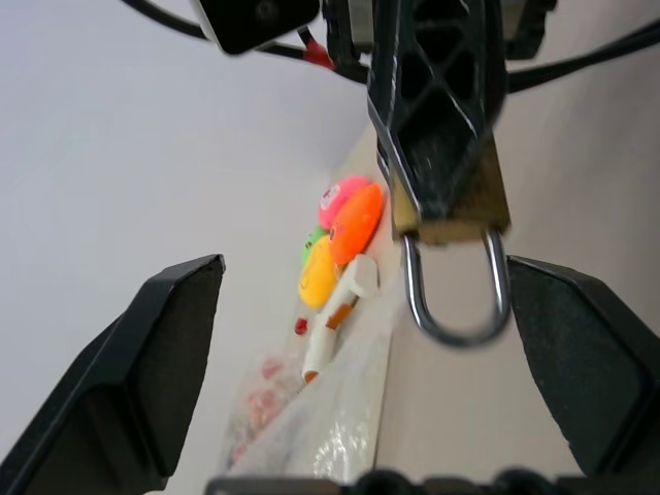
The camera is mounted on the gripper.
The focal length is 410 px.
**What's the depth of the point at (358, 400) in this frame?
Options: 68.0 cm | 33.2 cm**
33.2 cm

**Tell me if the point at (270, 381) is farther away than the point at (388, 417).
Options: No | Yes**
Yes

**Please tell me the depth of the point at (448, 130) as seen from the camera.
Options: 15.9 cm | 4.4 cm | 30.3 cm | 8.3 cm**
8.3 cm

**Please compare the point at (357, 310) and the point at (530, 264) and say which is nearer to the camera.
Options: the point at (530, 264) | the point at (357, 310)**
the point at (530, 264)

**In this picture, how far from the camera is the point at (381, 341)?
Options: 74.1 cm | 34.5 cm**
34.5 cm

